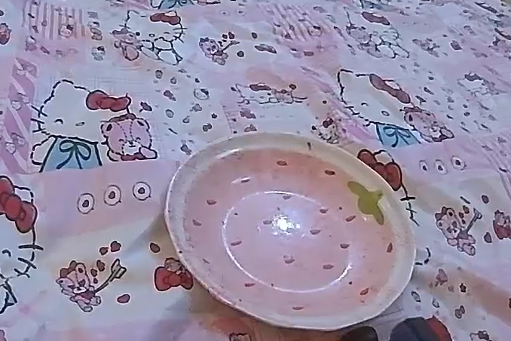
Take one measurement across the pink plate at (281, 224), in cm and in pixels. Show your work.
Real size ~ 19.7 cm
Edges: (172, 181), (409, 279)
Apparent size = sqrt((409 - 172)**2 + (279 - 181)**2) = 256 px
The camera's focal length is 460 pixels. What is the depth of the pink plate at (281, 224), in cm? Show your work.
Depth = focal length * real size / apparent size = 460 * 19.7 / 256 = 35.4 cm
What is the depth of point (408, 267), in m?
0.32
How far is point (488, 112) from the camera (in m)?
0.49
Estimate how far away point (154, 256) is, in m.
0.33
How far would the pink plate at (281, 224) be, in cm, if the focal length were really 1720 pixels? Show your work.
Depth = focal length * real size / apparent size = 1720 * 19.7 / 256 = 132.4 cm
